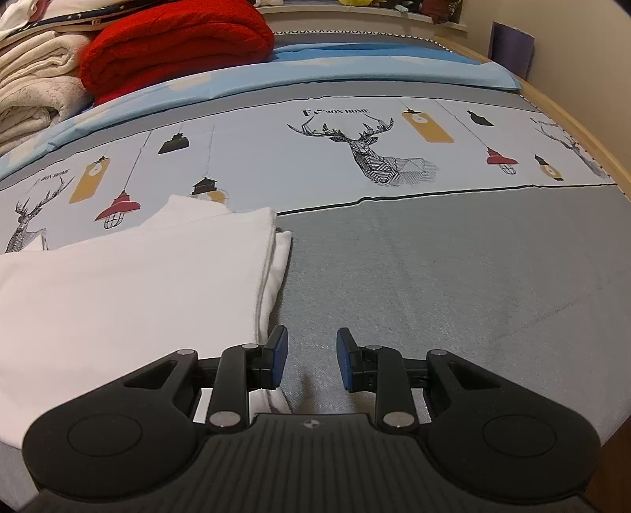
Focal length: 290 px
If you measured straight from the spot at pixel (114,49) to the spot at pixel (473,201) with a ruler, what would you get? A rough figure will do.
approx 89 centimeters

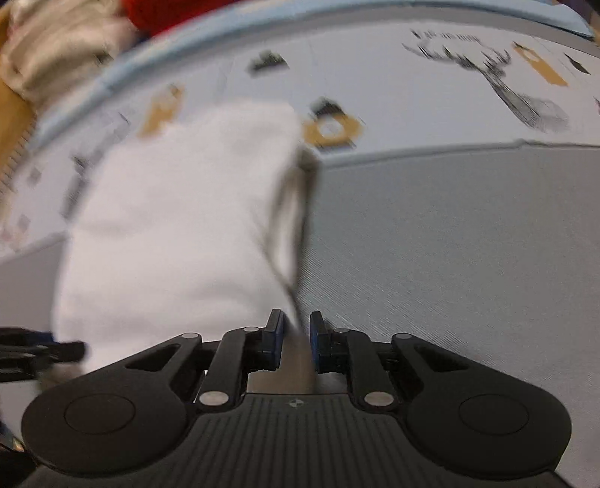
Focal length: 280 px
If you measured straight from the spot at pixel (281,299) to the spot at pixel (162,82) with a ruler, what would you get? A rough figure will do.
approx 47 centimeters

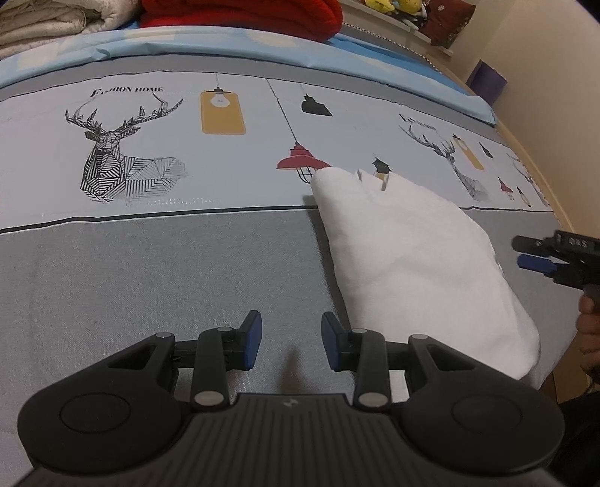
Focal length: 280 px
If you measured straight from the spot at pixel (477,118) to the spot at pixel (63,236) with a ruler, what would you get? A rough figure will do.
approx 126 centimeters

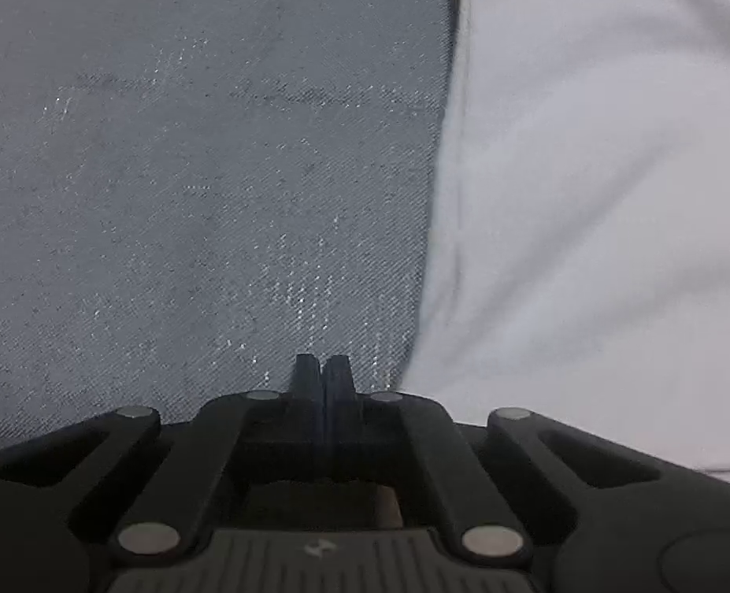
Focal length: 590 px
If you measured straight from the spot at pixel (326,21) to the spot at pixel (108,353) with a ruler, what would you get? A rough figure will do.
approx 15 centimeters

